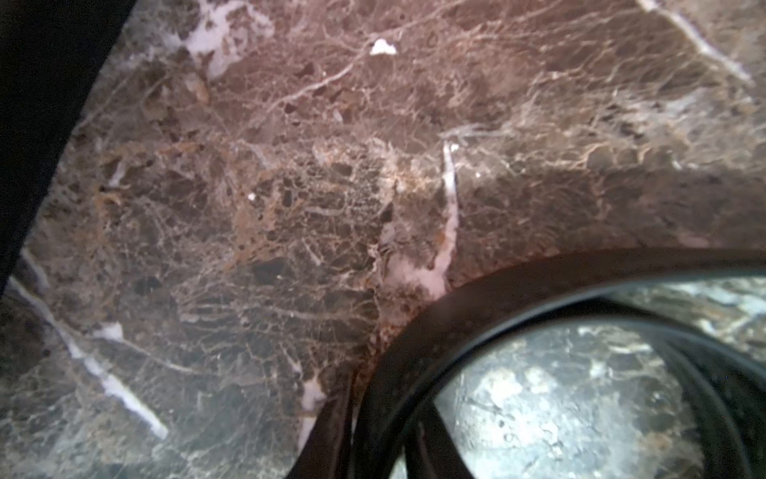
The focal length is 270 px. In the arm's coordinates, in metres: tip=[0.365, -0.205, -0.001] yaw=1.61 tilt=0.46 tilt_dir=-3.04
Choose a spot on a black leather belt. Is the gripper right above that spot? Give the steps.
Black leather belt: pixel (400, 410)
Going straight down, the gripper lands at: (377, 385)
Gap right in the picture ≈ 0.007 m
Gap up in the picture ≈ 0.010 m, ignoring height (the point only appears below the landing spot because of the viewpoint)
Picture right, in the arm's axes = (cos(yaw), sin(yaw)) = (cos(1.61), sin(1.61)) = (-0.039, 0.999)
Picture up, in the arm's axes = (-sin(yaw), cos(yaw)) = (-0.999, -0.039)
Move = gap right × picture right + gap up × picture up = 0.007 × (-0.039, 0.999) + 0.010 × (-0.999, -0.039) = (-0.010, 0.007) m
Target = tip + move = (0.365, -0.205) + (-0.010, 0.007) = (0.355, -0.198) m
Length of the move = √((-0.010)² + 0.007²) = 0.012 m
Lined up (within 0.02 m)? 0.012 < 0.02, so yes
